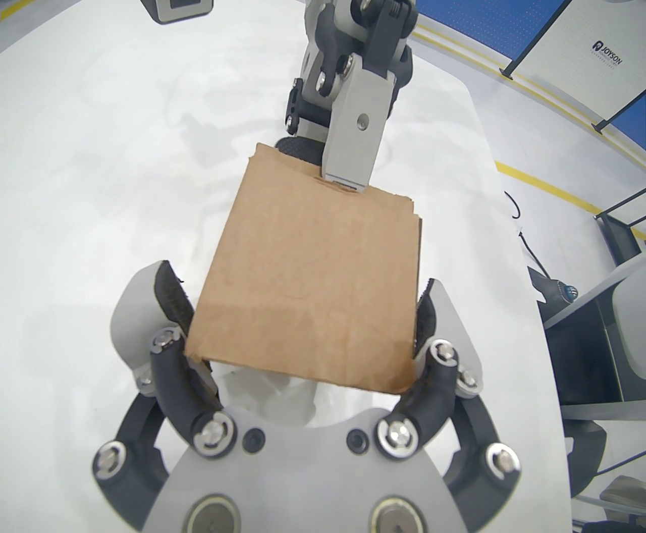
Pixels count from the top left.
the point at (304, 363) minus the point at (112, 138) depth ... -103 mm
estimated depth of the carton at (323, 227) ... 100 mm
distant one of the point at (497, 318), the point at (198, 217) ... the point at (497, 318)
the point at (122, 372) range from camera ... 128 mm
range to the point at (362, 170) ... 112 mm
